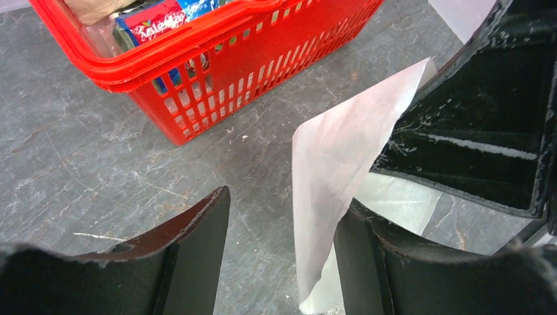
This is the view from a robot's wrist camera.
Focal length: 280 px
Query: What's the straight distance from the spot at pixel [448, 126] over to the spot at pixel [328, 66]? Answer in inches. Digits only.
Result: 16.5
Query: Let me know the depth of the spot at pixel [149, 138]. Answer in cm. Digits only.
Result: 41.0
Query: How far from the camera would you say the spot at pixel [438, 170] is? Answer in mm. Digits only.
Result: 123
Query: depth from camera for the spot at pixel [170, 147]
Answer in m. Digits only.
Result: 0.411
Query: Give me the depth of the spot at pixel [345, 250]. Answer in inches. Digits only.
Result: 4.4
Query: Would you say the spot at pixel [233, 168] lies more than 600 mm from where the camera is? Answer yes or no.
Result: no
